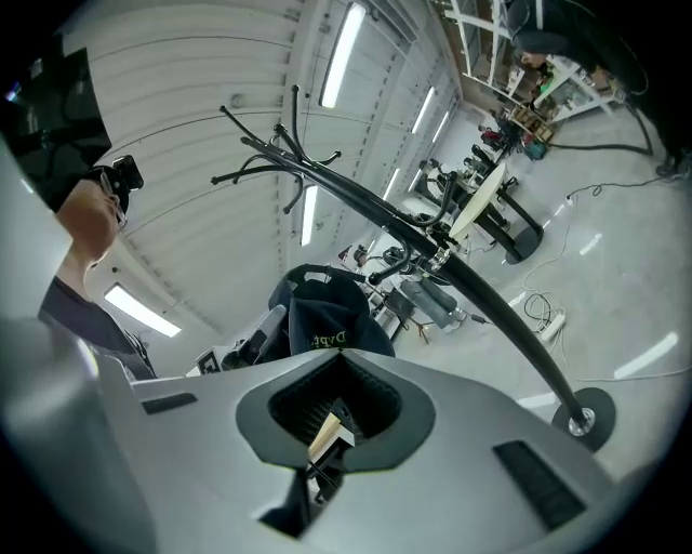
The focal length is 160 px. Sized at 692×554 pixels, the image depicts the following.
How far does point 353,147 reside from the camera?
259.0 cm

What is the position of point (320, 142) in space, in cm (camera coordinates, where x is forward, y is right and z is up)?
(201.7, -33.9, 192.2)

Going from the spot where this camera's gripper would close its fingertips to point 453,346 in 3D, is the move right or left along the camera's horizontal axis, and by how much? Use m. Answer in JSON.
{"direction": "right", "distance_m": 1.230}

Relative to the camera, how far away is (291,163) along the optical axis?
1.226 ft

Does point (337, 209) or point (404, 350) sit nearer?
point (404, 350)

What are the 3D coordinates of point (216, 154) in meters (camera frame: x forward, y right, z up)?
(1.148, -1.244, 1.167)

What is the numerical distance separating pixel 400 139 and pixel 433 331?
4.608 m

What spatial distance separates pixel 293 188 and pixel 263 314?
134.92 inches

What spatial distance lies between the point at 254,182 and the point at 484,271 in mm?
3330

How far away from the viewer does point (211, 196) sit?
1408 millimetres

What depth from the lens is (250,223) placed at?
83.52 inches

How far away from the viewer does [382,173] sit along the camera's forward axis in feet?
13.498

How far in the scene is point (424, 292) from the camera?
1719mm

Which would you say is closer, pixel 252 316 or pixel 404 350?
pixel 404 350

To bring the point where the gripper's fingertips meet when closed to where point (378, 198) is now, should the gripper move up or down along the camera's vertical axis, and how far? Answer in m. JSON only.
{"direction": "up", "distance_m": 0.211}

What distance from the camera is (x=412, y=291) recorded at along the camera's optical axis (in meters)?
1.740

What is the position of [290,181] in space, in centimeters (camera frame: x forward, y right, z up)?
(201.4, -73.1, 125.9)

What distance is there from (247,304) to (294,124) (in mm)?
3710

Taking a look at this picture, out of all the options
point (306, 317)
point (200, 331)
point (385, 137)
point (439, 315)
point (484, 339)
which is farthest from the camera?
point (385, 137)

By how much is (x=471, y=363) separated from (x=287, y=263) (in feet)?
11.407

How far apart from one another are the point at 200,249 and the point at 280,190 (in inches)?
52.66

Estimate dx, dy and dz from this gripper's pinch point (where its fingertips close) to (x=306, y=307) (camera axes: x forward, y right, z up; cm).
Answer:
(13.8, -5.0, 0.0)

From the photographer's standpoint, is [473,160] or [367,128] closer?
[367,128]

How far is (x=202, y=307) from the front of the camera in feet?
7.332

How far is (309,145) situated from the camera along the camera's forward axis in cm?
193.2

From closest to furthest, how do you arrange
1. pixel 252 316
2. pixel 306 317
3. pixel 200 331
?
pixel 306 317 < pixel 200 331 < pixel 252 316

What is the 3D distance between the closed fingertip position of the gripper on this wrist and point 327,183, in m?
0.366
